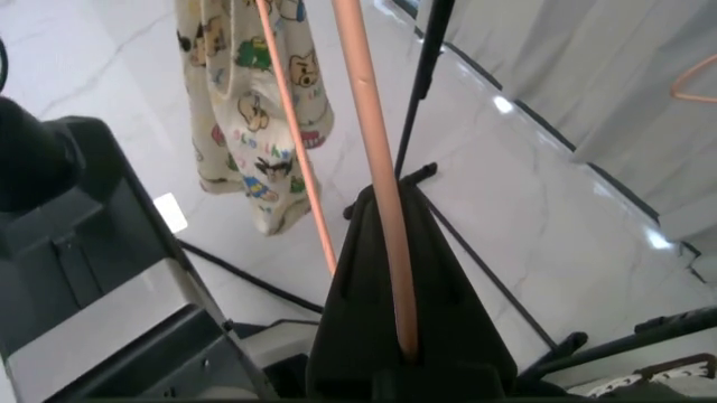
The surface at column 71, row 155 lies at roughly 34.5 cm from the camera.
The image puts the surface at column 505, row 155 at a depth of 143.7 cm.
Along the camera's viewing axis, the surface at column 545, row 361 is 103.6 cm out.
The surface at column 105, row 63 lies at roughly 152.1 cm from the camera.
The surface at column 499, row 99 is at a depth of 157.9 cm.
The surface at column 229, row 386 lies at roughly 29.6 cm from the camera.
